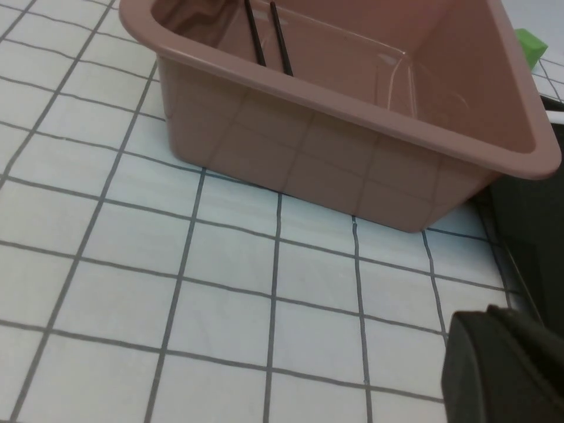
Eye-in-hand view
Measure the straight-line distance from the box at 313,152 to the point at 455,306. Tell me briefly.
Somewhere around 12.0 centimeters.
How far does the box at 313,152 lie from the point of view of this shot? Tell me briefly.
About 28.0 centimeters from the camera.
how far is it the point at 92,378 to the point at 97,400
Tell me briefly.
Somewhere around 1.0 centimeters.
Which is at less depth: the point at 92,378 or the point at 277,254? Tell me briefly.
The nearer one is the point at 92,378.
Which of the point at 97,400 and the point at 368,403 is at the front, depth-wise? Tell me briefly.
The closer one is the point at 97,400.
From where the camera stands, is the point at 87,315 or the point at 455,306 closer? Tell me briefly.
Should be the point at 87,315.
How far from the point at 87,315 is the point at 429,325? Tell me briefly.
approx 17.3 centimeters
